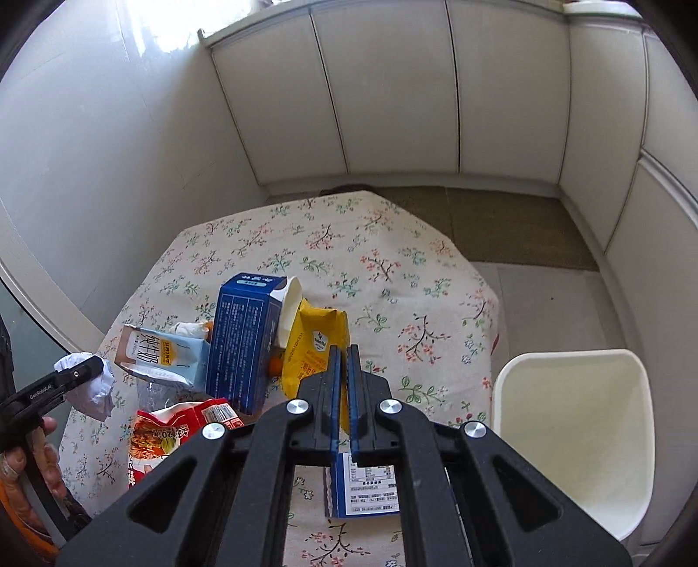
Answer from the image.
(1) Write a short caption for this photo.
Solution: Gripper reaching over a cluttered table
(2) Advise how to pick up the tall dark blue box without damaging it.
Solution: Grip its sides gently, without crushing.
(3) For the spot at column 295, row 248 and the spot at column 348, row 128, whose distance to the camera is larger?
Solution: The spot at column 348, row 128
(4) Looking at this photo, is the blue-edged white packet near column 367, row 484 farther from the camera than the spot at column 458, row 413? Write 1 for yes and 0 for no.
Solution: 0
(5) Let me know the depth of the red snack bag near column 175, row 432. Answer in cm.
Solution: Approx. 17 cm
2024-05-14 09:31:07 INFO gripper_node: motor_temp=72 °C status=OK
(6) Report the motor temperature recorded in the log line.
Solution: The motor temperature recorded is 72 °C.
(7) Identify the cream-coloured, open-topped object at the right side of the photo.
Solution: It is an empty plastic bin.
